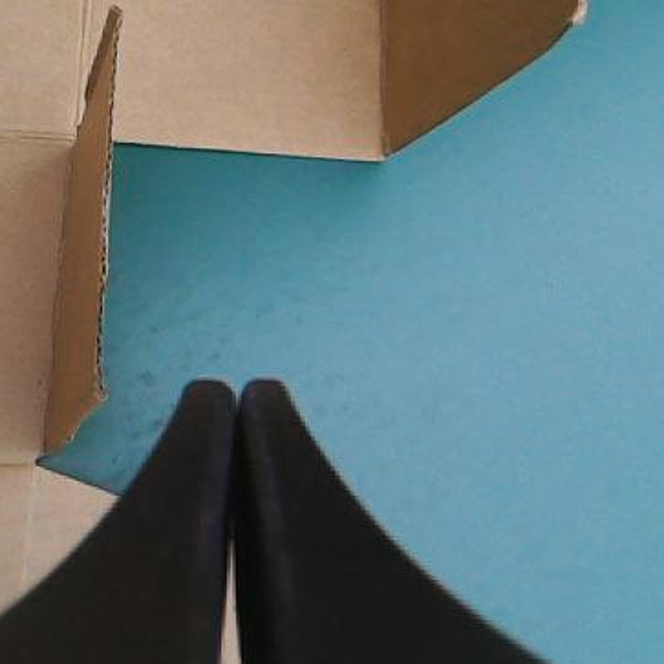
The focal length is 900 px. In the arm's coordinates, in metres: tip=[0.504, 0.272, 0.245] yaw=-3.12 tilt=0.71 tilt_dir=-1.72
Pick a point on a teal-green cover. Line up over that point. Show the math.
Teal-green cover: pixel (520, 359)
Spot straight below the gripper: (148, 487)
Offset right in the picture ~ 0.116 m
Offset up in the picture ~ 0.042 m
Picture right, in the arm's axes = (cos(yaw), sin(yaw)) = (cos(-3.12), sin(-3.12)) = (-1.000, -0.022)
Picture up, in the arm's axes = (-sin(yaw), cos(yaw)) = (0.022, -1.000)
Move = offset right * picture right + offset up * picture up = 0.116 * (-1.000, -0.022) + 0.042 * (0.022, -1.000) = (-0.115, -0.045) m
Target = tip + move = (0.504, 0.272) + (-0.115, -0.045) = (0.389, 0.227) m
Distance to move = sqrt((-0.115)**2 + (-0.045)**2) = 0.123 m
Lined up before moving (within 0.02 m)? 0.123 >= 0.02, so no
